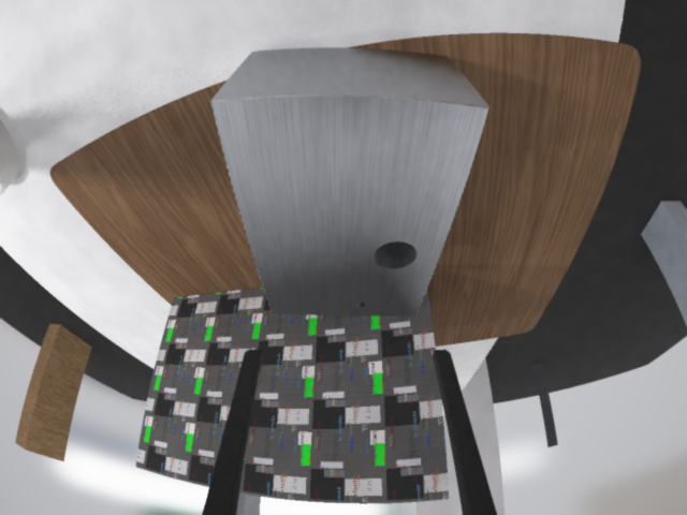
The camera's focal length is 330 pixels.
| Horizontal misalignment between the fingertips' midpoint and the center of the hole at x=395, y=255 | 0.035 meters |
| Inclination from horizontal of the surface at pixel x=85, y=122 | 0 degrees |
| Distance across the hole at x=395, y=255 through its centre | 0.021 meters |
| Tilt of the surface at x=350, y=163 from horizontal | 0 degrees |
